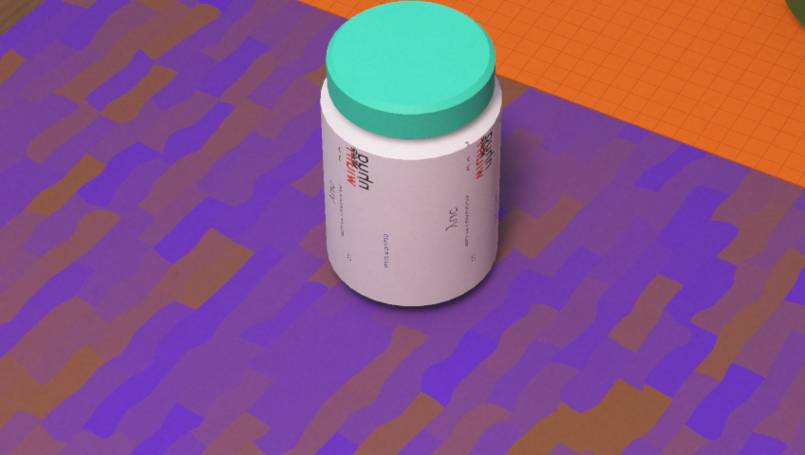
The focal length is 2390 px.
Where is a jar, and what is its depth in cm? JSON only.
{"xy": [411, 153], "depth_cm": 77.9}
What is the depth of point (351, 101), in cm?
77.5
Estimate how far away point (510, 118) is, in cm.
90.5
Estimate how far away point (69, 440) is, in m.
0.80
